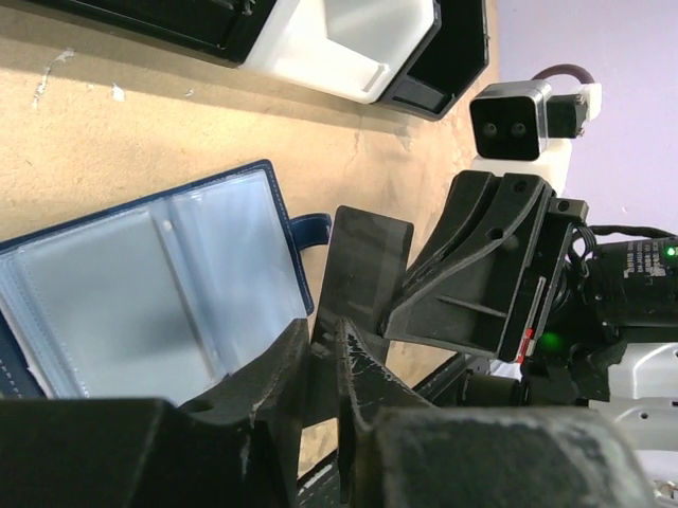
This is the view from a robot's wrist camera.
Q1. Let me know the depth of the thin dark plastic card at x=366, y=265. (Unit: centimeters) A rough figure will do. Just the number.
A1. 18

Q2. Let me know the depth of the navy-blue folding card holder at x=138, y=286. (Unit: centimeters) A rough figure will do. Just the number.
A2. 17

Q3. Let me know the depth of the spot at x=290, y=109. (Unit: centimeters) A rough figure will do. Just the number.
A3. 27

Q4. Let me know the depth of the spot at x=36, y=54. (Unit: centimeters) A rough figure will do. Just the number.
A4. 15

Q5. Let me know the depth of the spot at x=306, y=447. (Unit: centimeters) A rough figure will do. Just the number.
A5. 28

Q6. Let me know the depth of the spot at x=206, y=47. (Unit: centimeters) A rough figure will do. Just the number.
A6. 18

